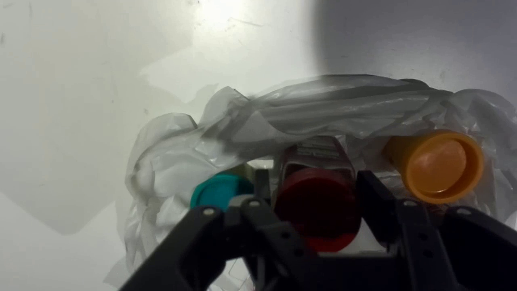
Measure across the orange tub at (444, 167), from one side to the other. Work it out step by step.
Real size ≈ 5.0 cm
Edge pixels: (429, 132), (439, 203)
Apparent size = √((439 − 429)² + (203 − 132)²) = 72 px
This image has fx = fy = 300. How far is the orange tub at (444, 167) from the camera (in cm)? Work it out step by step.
Depth = focal length × real size ÷ apparent size = 300 × 5.0 ÷ 72 = 20.8 cm
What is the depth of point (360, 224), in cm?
15.9
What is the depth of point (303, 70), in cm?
23.5
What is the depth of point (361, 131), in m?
0.205
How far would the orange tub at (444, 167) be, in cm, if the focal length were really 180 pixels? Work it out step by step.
Depth = focal length × real size ÷ apparent size = 180 × 5.0 ÷ 72 = 12.5 cm
